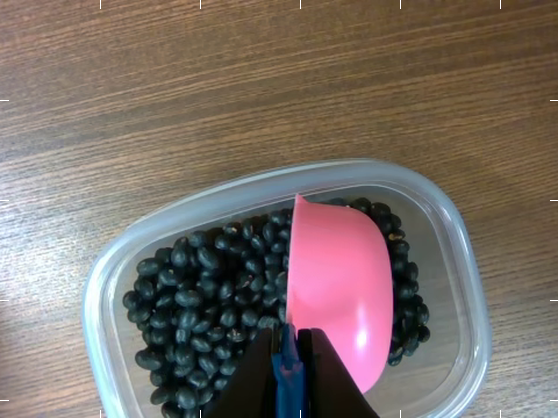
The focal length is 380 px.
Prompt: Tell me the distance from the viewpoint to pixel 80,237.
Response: About 22.6 centimeters

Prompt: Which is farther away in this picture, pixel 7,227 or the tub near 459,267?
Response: Pixel 7,227

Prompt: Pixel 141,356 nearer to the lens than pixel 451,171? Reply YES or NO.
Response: YES

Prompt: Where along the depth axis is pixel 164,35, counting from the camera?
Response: About 22.1 centimeters

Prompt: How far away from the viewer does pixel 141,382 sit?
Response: About 16.6 centimeters

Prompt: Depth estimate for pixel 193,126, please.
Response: About 22.2 centimeters

